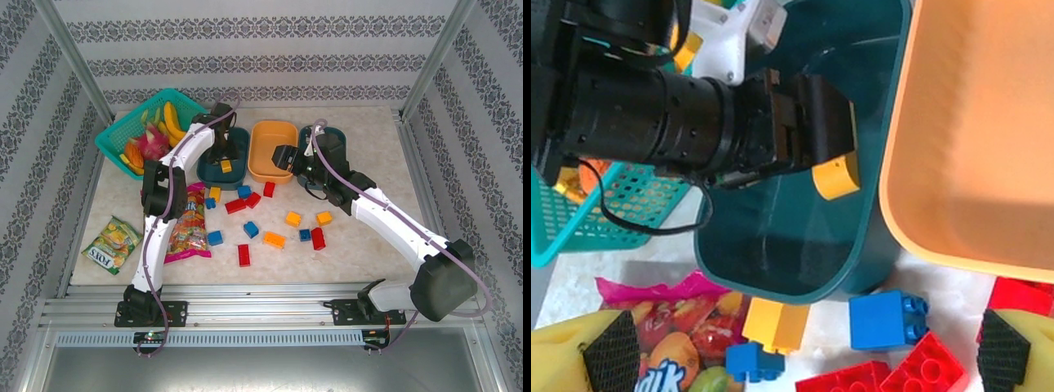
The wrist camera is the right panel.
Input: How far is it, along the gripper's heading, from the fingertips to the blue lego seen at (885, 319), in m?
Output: Around 0.17 meters
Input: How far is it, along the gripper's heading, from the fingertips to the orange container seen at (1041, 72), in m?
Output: Around 0.26 meters
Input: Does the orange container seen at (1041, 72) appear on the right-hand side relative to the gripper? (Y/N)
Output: Y
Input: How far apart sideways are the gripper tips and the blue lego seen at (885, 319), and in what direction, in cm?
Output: Right 5 centimeters
